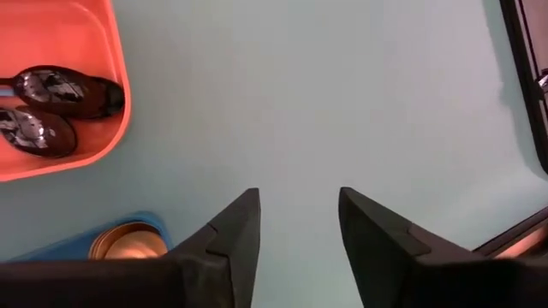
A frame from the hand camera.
Nearer to camera: the spot at (x=440, y=31), or the spot at (x=292, y=68)?
The spot at (x=292, y=68).
Give me the range from the camera to the spot at (x=205, y=45).
24.6 cm.
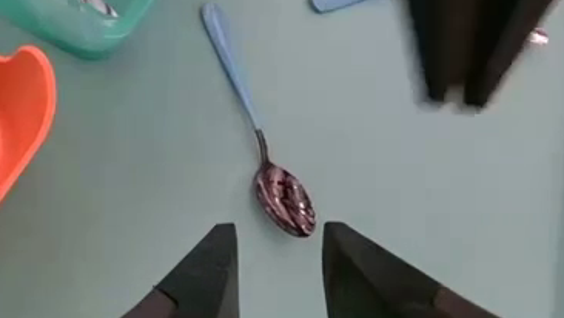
Nearer to camera: the spot at (x=365, y=226), or the spot at (x=68, y=3)?
The spot at (x=68, y=3).
Give me the range from the camera to the spot at (x=207, y=37).
33.9 cm.
